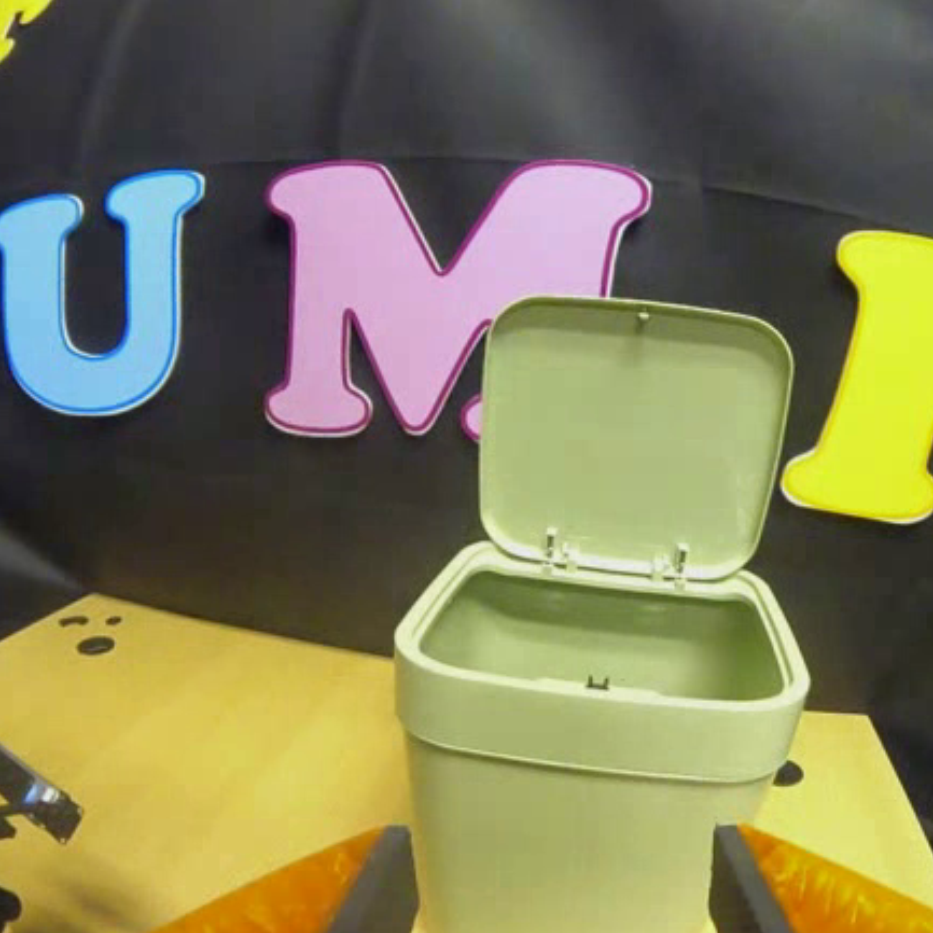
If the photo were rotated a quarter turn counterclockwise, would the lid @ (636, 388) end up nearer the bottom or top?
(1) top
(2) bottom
1
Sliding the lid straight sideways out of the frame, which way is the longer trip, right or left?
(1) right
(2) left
2
